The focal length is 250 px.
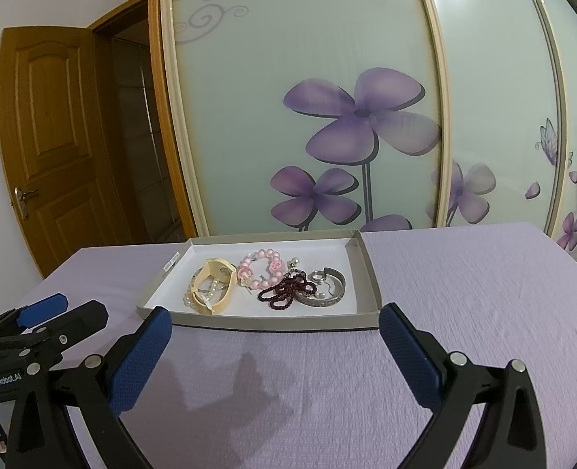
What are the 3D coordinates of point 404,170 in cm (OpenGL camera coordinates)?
(36.4, 19.8, -70.2)

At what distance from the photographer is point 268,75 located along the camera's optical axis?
60.5cm

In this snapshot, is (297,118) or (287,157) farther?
(287,157)

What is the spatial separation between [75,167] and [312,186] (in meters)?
1.415

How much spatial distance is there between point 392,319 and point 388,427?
0.141 metres

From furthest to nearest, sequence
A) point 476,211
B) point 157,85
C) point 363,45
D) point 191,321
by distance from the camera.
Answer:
point 476,211
point 157,85
point 363,45
point 191,321

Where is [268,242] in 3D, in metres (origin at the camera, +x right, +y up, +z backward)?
(-0.033, -0.013, -0.425)

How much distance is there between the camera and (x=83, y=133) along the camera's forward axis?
43.38 inches

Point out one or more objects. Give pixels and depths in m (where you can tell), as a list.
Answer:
- wooden door [49, 142]
- dark red bead string [286, 290]
- white pearl bracelet [191, 292]
- cloth-covered table [479, 296]: 0.254 m
- cream watch [218, 286]: 0.342 m
- shallow grey cardboard tray [367, 267]: 0.325 m

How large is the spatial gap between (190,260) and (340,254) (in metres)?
0.252

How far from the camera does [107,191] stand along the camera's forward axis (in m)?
1.382

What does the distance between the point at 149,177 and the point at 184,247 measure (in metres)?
2.010

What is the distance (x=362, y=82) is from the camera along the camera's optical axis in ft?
1.949

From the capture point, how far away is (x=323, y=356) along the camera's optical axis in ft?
0.738

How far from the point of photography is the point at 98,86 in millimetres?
1158

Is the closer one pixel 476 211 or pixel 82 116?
pixel 476 211

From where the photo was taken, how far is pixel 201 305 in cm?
27.4

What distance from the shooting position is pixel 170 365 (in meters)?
0.220
